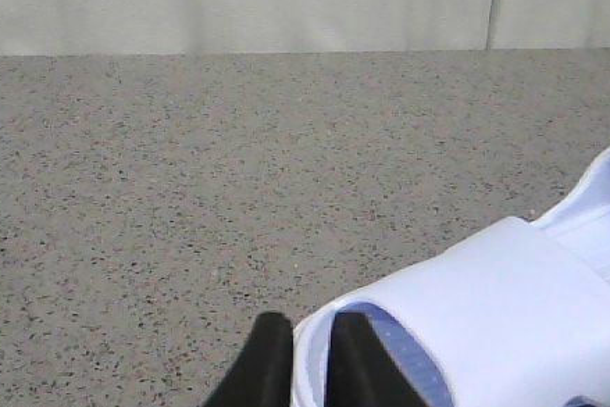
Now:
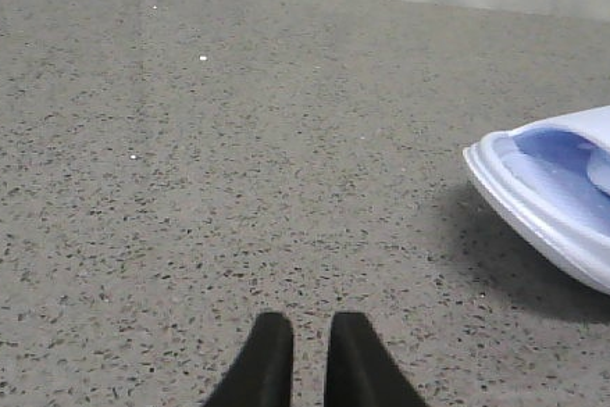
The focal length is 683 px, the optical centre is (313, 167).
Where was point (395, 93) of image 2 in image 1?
[236, 207]
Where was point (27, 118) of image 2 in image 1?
out of view
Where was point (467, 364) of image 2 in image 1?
out of view
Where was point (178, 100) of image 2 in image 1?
out of view
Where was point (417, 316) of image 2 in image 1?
out of view
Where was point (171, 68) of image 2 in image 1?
out of view
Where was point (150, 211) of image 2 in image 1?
out of view
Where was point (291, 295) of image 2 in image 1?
out of view
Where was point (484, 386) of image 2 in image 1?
out of view
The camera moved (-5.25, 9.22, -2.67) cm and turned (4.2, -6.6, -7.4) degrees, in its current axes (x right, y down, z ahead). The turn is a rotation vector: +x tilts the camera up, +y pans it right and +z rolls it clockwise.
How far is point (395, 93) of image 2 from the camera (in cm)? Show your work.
Match in image 1: (236, 207)
Lens distortion: small
With the camera's turn undone = (236, 207) rotated by (-4.2, 6.6, 7.4) degrees = (307, 252)
Parallax in y = 252 − 93 = 159 px
Pixels from centre = 252 − 167 = 85 px
Depth = (focal length × move down − pixels from centre × move ahead) / parallax = (683 × 9.22 − 85 × (-2.67)) / 159 = (6297.26 − (-226.95)) / 159 = 6524.21 / 159 = 41.0 cm
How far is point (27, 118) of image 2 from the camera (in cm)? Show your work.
Match in image 1: out of view, so can't triangulate
Depth by eye ≈ 33.6 cm
